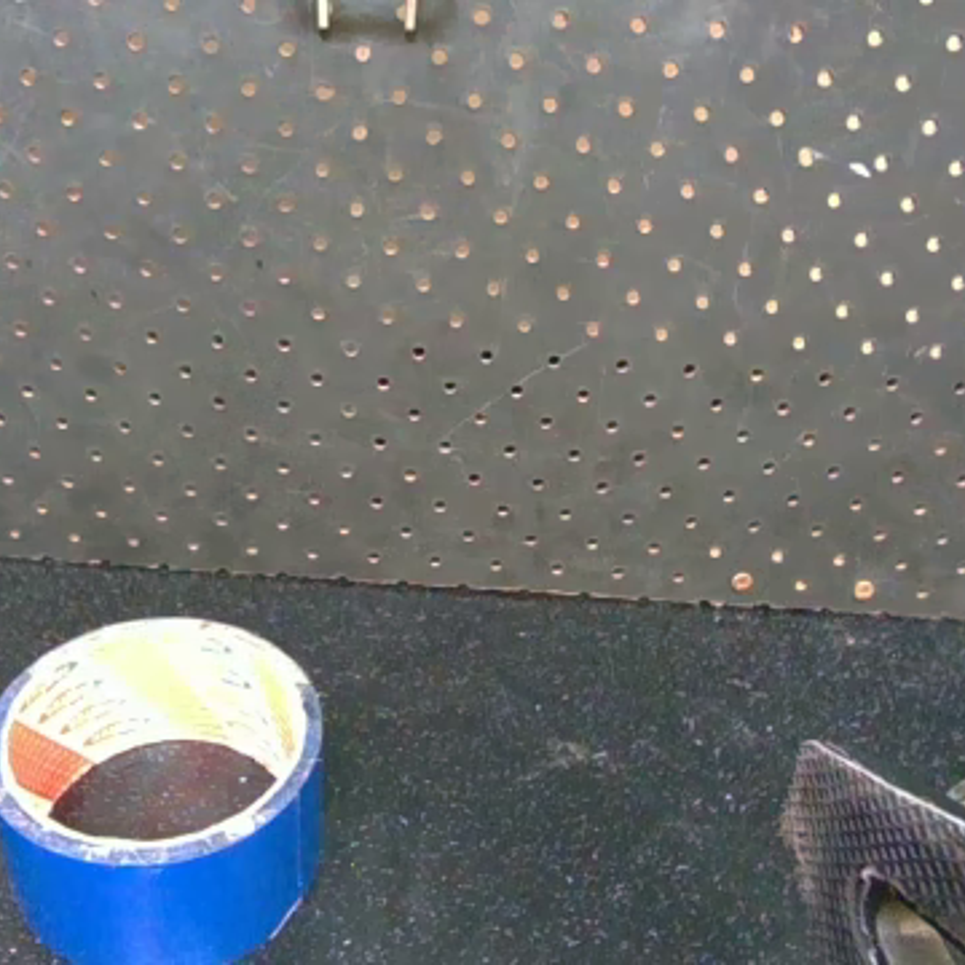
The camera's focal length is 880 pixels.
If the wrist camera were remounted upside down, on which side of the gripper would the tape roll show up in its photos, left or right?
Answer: Right
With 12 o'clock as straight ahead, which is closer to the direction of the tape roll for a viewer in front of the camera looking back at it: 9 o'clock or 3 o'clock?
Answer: 3 o'clock
